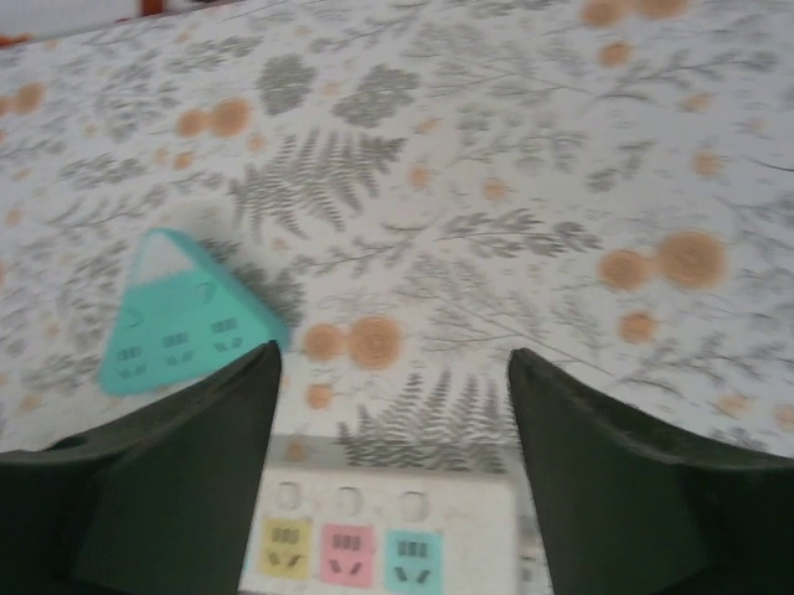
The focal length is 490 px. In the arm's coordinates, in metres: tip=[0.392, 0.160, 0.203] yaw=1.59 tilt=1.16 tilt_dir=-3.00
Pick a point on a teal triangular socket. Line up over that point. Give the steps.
Teal triangular socket: at (189, 319)
Going straight down, the gripper lands at: (476, 397)
Offset right in the picture ≈ -0.202 m
Offset up in the picture ≈ 0.057 m
Picture right, in the arm's axes = (cos(yaw), sin(yaw)) = (cos(1.59), sin(1.59)) = (-0.019, 1.000)
Picture up, in the arm's axes = (-sin(yaw), cos(yaw)) = (-1.000, -0.019)
Move = offset right × picture right + offset up × picture up = -0.202 × (-0.019, 1.000) + 0.057 × (-1.000, -0.019) = (-0.053, -0.203) m
Goal = tip + move = (0.392, 0.160) + (-0.053, -0.203) = (0.339, -0.043) m
Distance to move = √((-0.053)² + (-0.203)²) = 0.210 m
Lined up before moving (within 0.02 m)? 0.210 ≥ 0.02, so no
